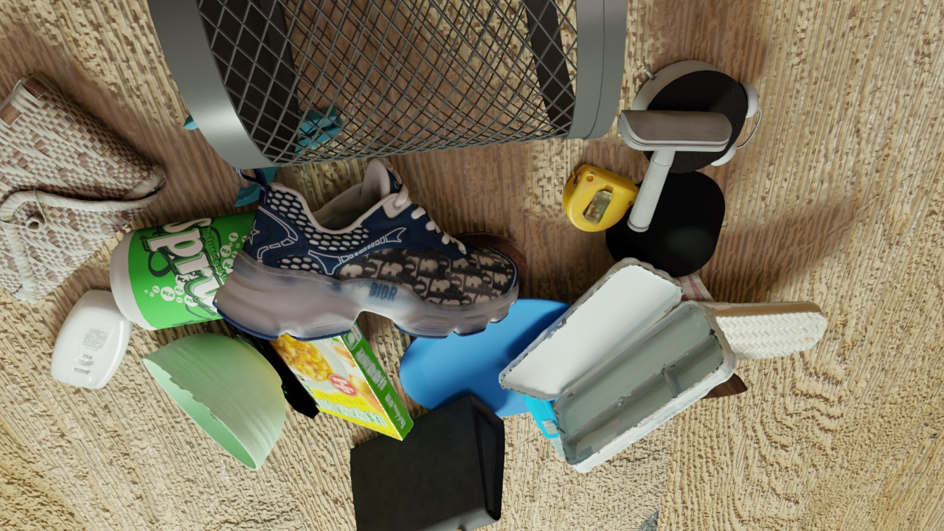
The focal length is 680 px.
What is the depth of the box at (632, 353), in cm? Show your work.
Edge pixels: (544, 435), (702, 303)
Real span across the line of sight ≈ 20.0 cm
Span in pixels = √((702 - 544)² + (435 - 303)²) = 206 px
Distance from the camera = focal length · real span / span in pixels = 680 · 20.0 / 206 = 66.0 cm
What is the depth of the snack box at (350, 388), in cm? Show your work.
Edge pixels: (270, 341), (411, 428)
Real span across the line of sight ≈ 16.2 cm
Span in pixels = √((411 - 270)² + (428 - 341)²) = 166 px
Distance from the camera = focal length · real span / span in pixels = 680 · 16.2 / 166 = 66.4 cm
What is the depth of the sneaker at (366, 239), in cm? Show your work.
Edge pixels: (215, 294), (518, 289)
Real span across the line of sight ≈ 24.6 cm
Span in pixels = √((518 - 215)² + (294 - 289)²) = 303 px
Distance from the camera = focal length · real span / span in pixels = 680 · 24.6 / 303 = 55.2 cm
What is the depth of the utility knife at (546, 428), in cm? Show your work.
Edge pixels: (526, 395), (563, 458)
Real span across the line of sight ≈ 8.9 cm
Span in pixels = √((563 - 526)² + (458 - 395)²) = 73 px
Distance from the camera = focal length · real span / span in pixels = 680 · 8.9 / 73 = 82.9 cm
